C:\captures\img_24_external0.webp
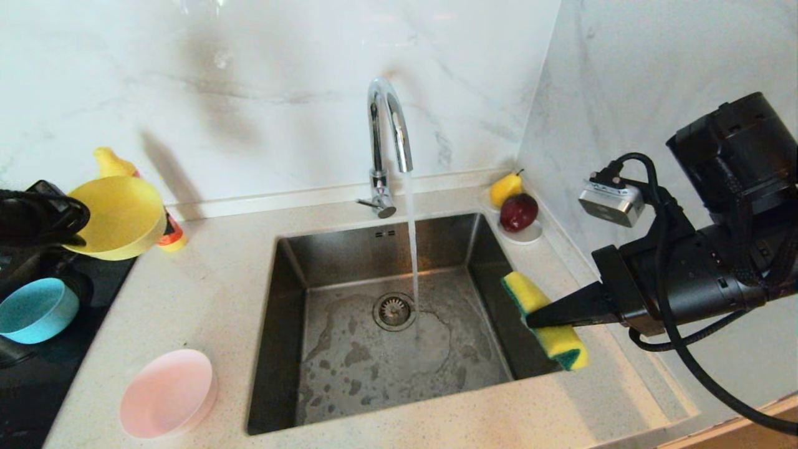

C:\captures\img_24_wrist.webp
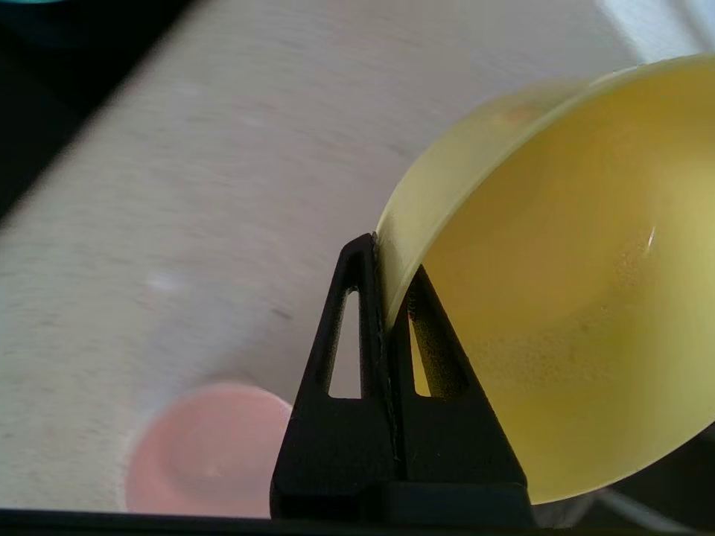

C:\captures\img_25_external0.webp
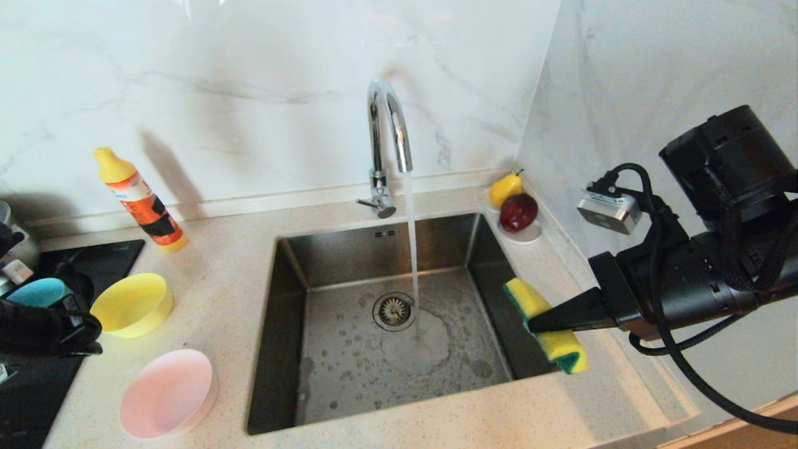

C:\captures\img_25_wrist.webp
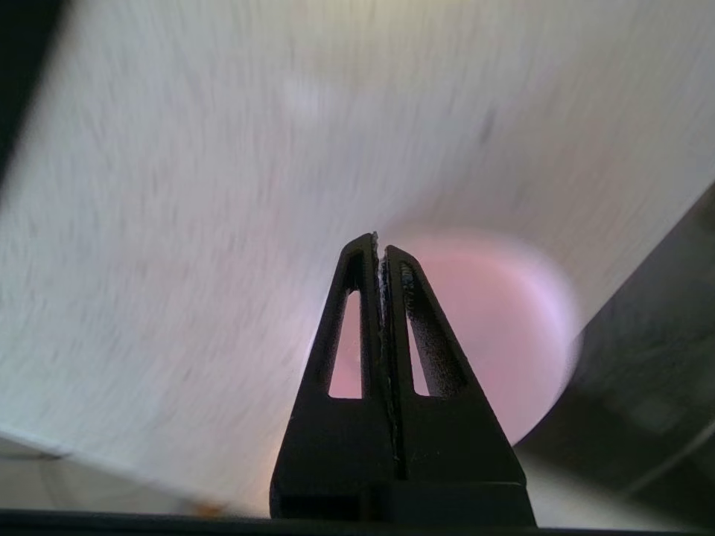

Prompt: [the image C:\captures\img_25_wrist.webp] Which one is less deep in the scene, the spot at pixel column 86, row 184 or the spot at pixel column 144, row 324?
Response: The nearer one is the spot at pixel column 86, row 184.

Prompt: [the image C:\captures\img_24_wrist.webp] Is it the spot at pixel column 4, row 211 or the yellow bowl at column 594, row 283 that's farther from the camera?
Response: The spot at pixel column 4, row 211 sits farther back.

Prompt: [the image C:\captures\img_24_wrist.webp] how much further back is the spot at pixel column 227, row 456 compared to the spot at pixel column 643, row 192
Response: It's 184mm farther away.

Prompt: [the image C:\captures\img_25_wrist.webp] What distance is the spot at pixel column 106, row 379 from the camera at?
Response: It's about 245mm away.

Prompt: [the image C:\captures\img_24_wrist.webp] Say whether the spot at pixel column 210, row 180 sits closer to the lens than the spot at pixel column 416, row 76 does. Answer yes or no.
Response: yes

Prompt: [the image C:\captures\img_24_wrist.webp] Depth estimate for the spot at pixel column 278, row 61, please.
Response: Roughly 328mm from the viewpoint.

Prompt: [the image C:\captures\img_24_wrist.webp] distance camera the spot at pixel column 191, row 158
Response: Somewhere near 311mm.

